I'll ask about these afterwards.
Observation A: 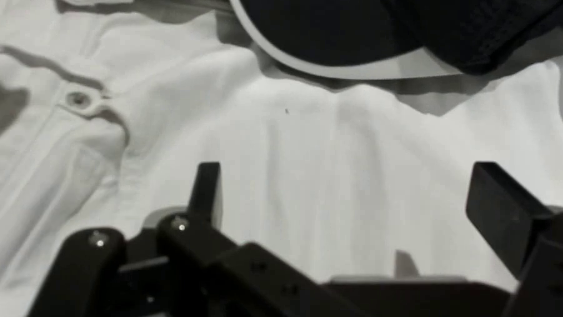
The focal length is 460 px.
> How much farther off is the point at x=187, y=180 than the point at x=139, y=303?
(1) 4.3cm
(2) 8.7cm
(2)
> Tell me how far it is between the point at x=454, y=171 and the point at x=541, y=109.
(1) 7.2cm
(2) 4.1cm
(1)
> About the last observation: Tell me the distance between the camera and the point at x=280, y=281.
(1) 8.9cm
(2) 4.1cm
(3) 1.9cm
(1)
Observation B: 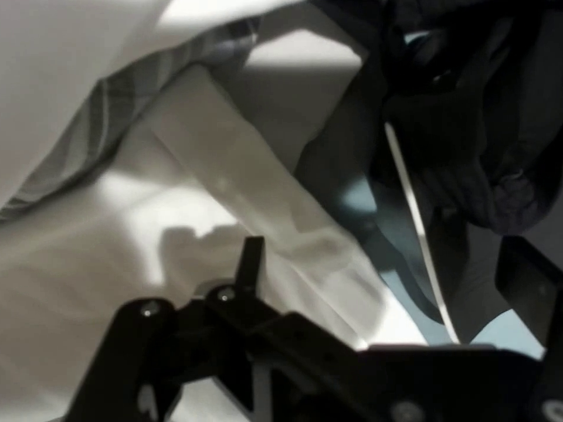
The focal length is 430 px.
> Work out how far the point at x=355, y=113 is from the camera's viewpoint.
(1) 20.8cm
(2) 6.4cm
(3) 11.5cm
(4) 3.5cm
(1)
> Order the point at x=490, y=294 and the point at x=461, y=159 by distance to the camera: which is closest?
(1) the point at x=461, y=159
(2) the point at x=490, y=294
(1)
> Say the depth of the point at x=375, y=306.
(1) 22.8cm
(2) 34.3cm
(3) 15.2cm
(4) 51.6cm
(1)
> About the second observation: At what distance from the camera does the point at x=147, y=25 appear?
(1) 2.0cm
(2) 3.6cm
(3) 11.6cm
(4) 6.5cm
(3)
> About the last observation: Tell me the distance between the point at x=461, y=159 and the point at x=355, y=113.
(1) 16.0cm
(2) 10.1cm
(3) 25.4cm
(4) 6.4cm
(4)
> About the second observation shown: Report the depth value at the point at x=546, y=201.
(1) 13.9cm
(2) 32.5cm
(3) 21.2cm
(3)
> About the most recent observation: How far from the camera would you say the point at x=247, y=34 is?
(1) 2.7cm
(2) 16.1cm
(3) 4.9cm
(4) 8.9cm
(2)
